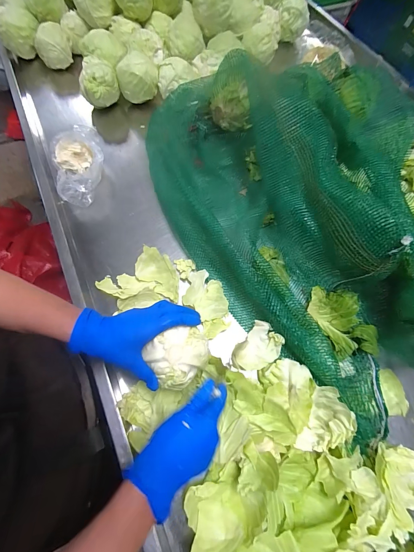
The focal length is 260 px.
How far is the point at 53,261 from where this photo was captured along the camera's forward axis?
4.118ft

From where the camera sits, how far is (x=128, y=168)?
681 mm

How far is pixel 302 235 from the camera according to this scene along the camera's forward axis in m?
0.528

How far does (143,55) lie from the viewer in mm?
709

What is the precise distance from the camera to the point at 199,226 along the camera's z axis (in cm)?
52.7

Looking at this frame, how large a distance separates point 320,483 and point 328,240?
1.316 feet

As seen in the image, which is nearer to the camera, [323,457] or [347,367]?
[323,457]

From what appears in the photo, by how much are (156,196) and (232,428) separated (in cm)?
51.1

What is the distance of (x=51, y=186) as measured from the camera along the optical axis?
2.063ft

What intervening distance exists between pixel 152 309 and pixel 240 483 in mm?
287

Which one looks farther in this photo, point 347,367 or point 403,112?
point 403,112

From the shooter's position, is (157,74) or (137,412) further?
(157,74)

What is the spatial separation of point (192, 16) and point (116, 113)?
14.07 inches

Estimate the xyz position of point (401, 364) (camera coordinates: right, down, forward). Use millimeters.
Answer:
(373, 171, 502)

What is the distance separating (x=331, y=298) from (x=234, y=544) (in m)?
0.420

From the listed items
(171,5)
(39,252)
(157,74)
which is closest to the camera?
(157,74)

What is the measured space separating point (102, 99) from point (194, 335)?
0.689 meters

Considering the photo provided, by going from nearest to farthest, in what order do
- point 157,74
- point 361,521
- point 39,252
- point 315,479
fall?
point 361,521
point 315,479
point 157,74
point 39,252

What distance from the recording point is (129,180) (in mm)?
663

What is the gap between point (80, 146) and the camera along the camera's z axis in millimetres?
635

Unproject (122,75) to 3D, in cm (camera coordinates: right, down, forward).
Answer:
(-22.4, -52.8, 68.8)

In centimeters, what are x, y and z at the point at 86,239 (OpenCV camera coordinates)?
(-28.4, -8.5, 61.4)

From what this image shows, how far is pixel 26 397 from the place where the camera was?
305mm
